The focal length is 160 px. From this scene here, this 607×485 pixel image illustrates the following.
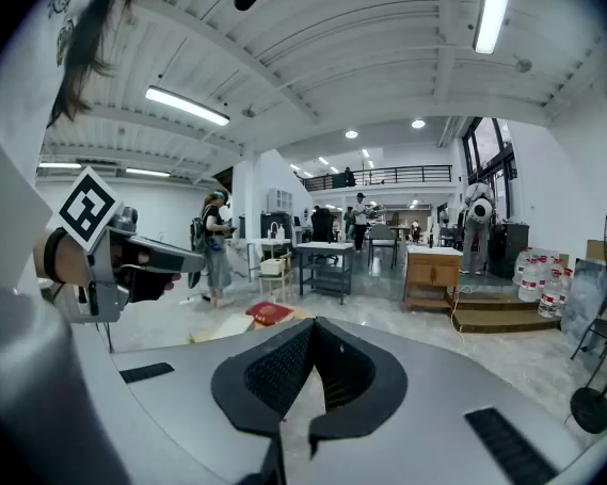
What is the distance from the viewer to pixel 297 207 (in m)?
6.066

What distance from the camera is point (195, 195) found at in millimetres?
5227

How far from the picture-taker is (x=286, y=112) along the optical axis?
2.178 metres

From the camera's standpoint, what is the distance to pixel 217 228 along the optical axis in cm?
183.1

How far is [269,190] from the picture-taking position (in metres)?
4.630

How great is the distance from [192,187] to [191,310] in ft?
15.804

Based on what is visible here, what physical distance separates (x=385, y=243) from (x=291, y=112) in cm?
276.2

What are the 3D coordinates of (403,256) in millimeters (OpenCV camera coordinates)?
(2098, 297, 3011)

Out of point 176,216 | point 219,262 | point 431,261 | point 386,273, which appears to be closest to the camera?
point 431,261

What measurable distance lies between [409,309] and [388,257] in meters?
1.667

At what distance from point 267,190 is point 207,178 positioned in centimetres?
213.5

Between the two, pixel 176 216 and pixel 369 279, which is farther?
pixel 176 216

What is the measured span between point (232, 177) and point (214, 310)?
4062 millimetres

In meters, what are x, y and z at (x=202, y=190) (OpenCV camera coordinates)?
(-3.825, -1.942, 5.406)

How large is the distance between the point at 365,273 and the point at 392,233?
0.791 m

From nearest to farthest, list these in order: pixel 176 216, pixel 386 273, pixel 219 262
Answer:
pixel 219 262 → pixel 386 273 → pixel 176 216

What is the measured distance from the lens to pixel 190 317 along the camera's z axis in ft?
5.383

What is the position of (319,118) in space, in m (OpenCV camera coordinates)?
(0.234, -2.042, 2.255)

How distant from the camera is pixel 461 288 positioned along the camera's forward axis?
4.881 ft

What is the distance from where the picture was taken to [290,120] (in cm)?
238.5

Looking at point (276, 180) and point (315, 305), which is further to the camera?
point (276, 180)

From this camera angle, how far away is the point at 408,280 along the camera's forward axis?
1615 millimetres

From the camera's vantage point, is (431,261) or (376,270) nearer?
(431,261)
